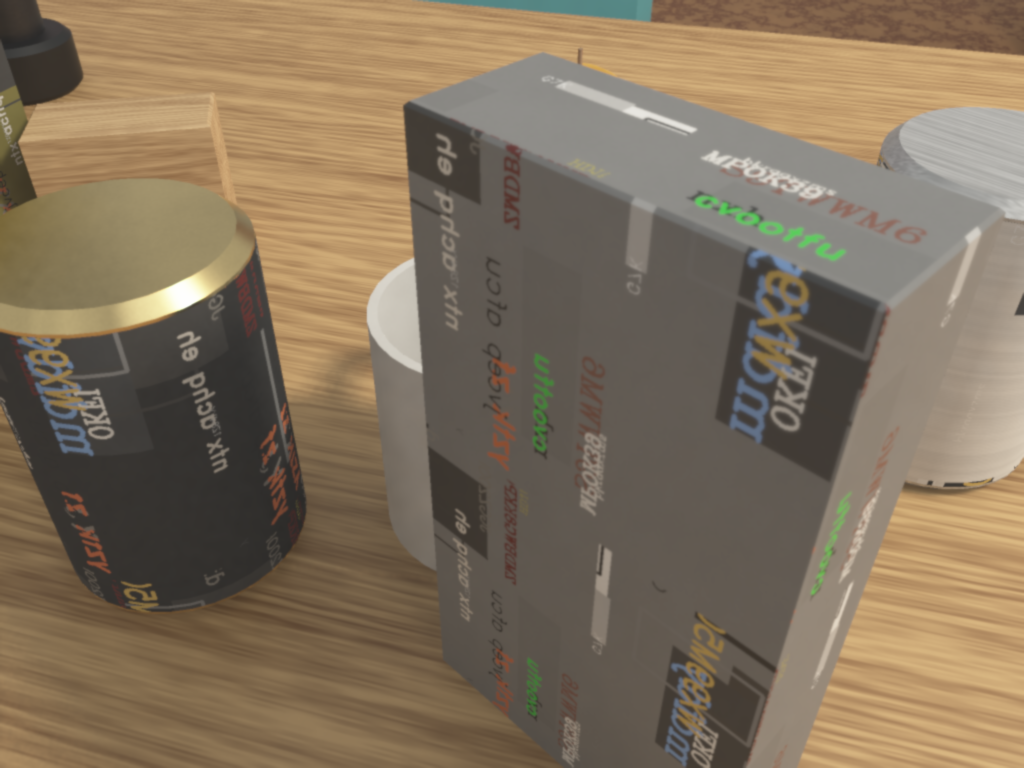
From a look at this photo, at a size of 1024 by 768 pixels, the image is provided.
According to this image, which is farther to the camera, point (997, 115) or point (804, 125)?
point (804, 125)

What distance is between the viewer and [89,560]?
10.52 inches

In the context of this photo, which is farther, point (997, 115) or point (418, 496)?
point (997, 115)

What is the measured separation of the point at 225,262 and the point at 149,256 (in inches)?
0.73

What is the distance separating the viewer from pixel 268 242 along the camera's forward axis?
45.2cm

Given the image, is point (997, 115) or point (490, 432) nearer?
point (490, 432)

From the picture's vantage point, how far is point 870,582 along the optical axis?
292 mm

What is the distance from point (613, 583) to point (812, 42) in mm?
597

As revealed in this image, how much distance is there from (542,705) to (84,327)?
14.3cm

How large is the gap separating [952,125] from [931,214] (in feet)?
0.62

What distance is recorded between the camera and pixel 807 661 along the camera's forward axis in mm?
180

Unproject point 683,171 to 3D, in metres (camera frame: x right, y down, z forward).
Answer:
(0.026, -0.033, 0.143)

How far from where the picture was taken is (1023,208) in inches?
10.07

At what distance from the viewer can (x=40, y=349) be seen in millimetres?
216

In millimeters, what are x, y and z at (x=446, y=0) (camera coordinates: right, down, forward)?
(-104, -609, 1484)

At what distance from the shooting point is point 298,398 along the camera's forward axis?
361 millimetres

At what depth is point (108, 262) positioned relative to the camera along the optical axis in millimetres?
229
